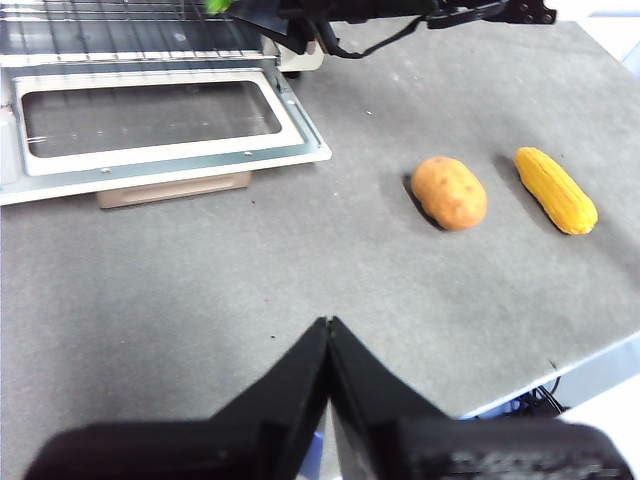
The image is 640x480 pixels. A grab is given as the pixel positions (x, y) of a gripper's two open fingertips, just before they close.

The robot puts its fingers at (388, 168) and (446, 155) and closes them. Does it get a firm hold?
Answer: No

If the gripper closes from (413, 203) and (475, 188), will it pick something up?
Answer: Yes

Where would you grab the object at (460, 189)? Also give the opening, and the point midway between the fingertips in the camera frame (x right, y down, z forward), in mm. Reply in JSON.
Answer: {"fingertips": [[423, 218], [488, 208]], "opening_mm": 88, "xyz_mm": [138, -29, 483]}

